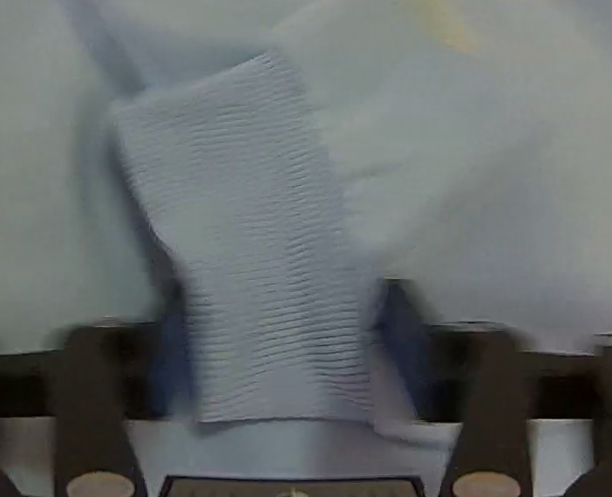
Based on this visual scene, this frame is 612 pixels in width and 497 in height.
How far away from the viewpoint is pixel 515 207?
145mm

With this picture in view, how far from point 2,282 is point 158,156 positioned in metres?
0.045

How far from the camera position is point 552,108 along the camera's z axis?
15.6 cm

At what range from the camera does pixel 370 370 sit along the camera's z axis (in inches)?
5.09

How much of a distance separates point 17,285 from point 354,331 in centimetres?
7.3

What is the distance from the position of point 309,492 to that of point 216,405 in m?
0.066

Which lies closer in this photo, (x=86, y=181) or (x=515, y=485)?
(x=515, y=485)

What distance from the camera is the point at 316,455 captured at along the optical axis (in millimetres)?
127

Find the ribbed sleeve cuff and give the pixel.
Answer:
(249,207)

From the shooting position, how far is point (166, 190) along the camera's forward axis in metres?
0.136

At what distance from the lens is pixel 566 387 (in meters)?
0.084

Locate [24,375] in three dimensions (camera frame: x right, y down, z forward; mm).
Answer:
(-38, 18, 81)

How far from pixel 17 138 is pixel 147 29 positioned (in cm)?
4.2

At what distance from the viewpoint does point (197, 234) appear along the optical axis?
134mm

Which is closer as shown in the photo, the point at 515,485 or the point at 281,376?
the point at 515,485

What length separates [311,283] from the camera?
5.21 inches

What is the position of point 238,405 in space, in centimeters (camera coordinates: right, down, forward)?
(-1.3, 3.1, 12.5)

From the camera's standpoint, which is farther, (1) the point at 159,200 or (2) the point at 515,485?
(1) the point at 159,200
